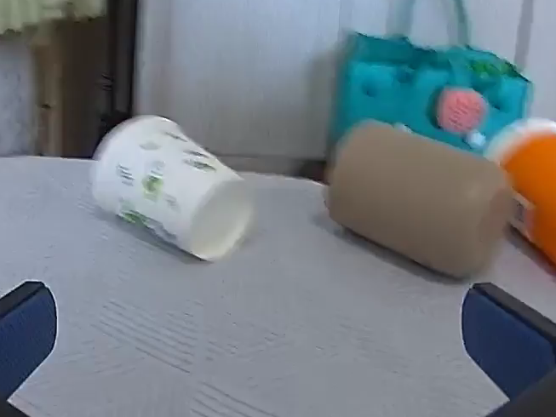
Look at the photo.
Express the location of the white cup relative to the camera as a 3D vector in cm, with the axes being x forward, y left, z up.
[36.6, 5.7, -2.3]

